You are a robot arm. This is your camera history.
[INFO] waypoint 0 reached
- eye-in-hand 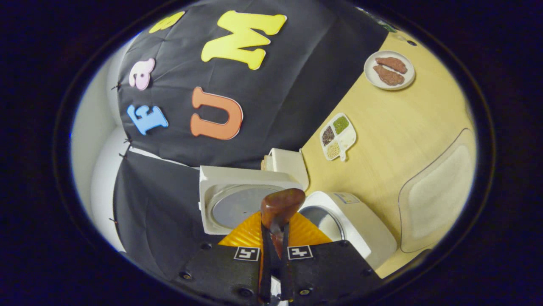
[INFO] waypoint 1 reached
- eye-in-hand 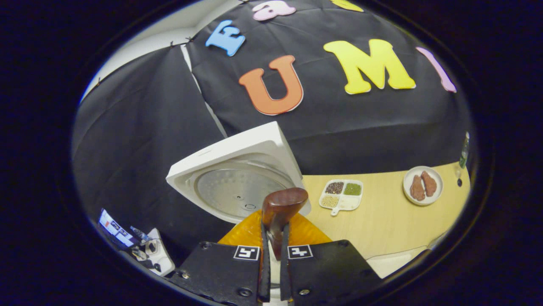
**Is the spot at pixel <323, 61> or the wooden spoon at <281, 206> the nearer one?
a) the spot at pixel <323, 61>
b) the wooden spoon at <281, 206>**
b

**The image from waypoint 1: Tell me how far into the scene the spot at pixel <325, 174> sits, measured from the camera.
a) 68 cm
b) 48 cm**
a

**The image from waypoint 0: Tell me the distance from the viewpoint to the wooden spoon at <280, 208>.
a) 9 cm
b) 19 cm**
a

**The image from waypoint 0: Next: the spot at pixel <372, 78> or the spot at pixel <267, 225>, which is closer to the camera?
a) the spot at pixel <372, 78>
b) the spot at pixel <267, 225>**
b

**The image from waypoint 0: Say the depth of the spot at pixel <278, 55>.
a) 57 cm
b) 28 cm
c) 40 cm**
c

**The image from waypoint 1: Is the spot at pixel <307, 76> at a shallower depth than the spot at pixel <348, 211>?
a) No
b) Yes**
a

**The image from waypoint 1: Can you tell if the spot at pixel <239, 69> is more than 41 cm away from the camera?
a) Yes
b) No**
a

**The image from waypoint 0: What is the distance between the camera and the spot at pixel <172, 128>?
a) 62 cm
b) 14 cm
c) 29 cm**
a

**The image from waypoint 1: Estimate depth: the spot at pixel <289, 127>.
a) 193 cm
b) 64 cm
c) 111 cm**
b

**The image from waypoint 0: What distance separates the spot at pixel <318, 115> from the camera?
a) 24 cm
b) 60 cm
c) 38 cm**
b

